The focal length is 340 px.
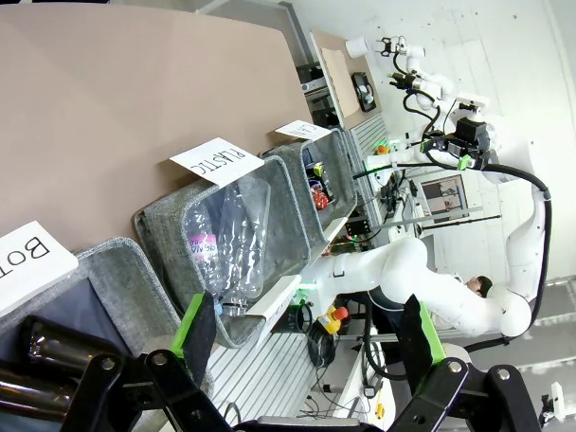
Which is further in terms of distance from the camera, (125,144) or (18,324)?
(125,144)

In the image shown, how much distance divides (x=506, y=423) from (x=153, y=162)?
51.7cm

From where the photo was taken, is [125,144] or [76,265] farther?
[125,144]

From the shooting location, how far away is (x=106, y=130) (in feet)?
1.385

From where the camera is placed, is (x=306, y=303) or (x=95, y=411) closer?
(x=95, y=411)

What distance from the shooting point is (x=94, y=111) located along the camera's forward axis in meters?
0.404

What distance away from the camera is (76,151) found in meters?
0.374

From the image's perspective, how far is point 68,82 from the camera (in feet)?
1.195

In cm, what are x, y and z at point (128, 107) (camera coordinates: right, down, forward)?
(-23.5, -16.2, 45.4)

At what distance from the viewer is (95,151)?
15.72 inches

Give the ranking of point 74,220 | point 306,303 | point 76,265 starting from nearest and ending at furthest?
point 76,265 < point 74,220 < point 306,303

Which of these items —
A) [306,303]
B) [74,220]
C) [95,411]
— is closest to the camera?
[95,411]

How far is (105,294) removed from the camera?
369 millimetres

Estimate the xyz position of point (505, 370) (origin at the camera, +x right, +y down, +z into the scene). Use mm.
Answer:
(70, 49, 87)

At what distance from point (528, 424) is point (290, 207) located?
60.5 centimetres

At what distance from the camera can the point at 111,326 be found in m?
0.377

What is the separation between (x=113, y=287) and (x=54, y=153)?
0.594 ft

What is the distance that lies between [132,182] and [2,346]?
0.931ft

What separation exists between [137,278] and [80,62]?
30.6 cm

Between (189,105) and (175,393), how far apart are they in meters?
0.561

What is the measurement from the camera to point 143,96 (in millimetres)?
480

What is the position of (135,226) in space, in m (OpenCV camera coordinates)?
(-0.208, 0.014, 0.439)

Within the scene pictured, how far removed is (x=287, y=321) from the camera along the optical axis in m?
0.831
